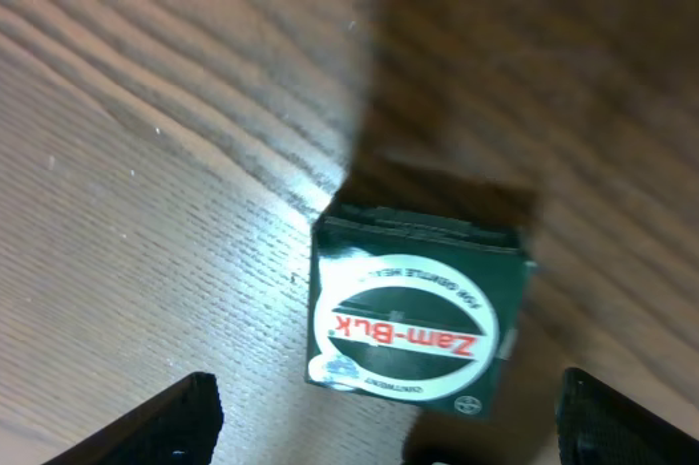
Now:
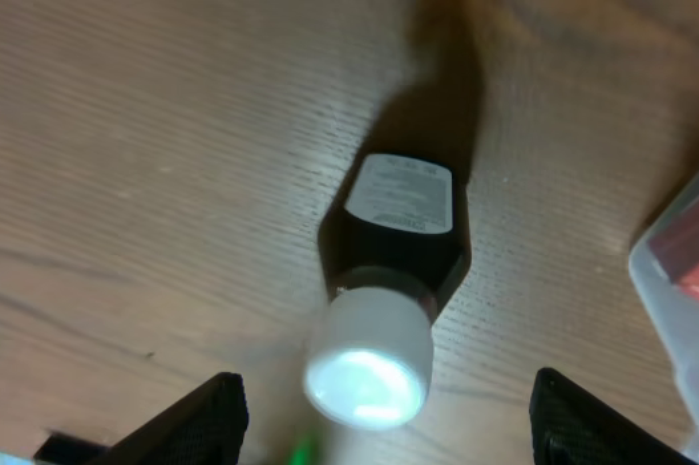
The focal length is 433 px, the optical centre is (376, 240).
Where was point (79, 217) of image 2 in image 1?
[91, 409]
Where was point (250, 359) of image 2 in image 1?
out of view
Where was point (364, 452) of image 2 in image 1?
out of view
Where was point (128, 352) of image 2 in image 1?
out of view
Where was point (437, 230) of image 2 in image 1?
out of view
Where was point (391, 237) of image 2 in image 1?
out of view
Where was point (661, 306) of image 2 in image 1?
out of view
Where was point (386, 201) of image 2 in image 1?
out of view
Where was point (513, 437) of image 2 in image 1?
out of view
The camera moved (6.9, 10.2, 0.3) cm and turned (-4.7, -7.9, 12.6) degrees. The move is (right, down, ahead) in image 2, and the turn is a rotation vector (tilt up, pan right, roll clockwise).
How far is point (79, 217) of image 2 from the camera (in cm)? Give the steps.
Match in image 1: (91, 409)
Lens distortion: small
With the camera's turn undone = (91, 409) rotated by (4.7, 7.9, -12.6) degrees = (211, 405)
Disparity in y = 405 − 217 = 188 px
Pixels from centre = 405 − 240 = 165 px
Depth = (focal length × move down − pixels from centre × move ahead) ÷ disparity = (433 × 10.2 − 165 × 0.3) ÷ 188 = (4416.6 − 49.5) ÷ 188 = 4367.1 ÷ 188 = 23.2 cm
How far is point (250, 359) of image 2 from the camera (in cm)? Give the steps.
Match in image 1: out of view, so can't triangulate
Estimated depth ≈ 26.9 cm
